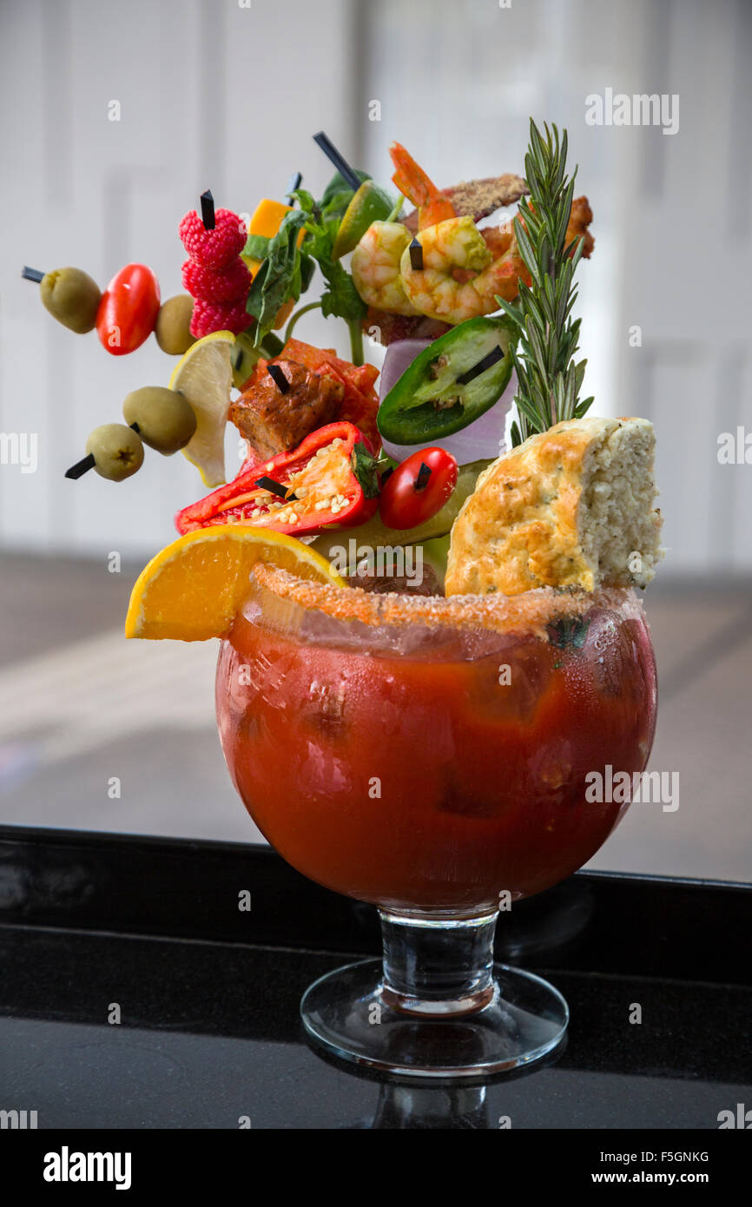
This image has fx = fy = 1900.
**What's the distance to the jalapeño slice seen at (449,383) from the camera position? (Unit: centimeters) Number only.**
59.5

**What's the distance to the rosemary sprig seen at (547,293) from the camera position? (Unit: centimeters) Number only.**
58.7

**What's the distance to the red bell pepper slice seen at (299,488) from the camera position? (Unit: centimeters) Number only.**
58.8

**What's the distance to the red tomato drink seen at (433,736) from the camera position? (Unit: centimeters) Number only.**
56.0

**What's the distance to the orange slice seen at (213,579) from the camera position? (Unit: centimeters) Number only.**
58.9

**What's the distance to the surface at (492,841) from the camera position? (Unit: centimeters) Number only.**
57.3

